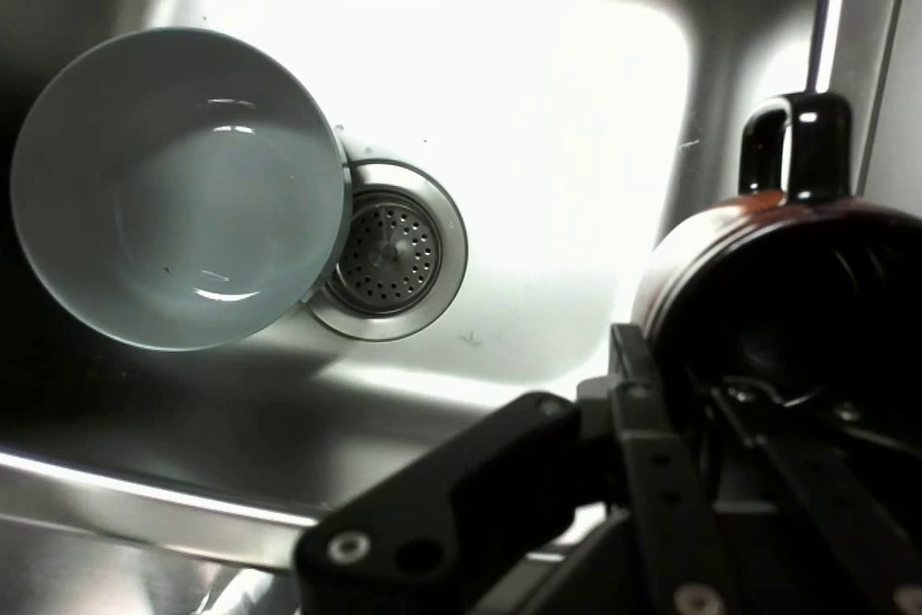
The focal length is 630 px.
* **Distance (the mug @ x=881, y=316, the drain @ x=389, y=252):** 292 mm
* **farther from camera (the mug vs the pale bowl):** the pale bowl
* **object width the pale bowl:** 177 mm
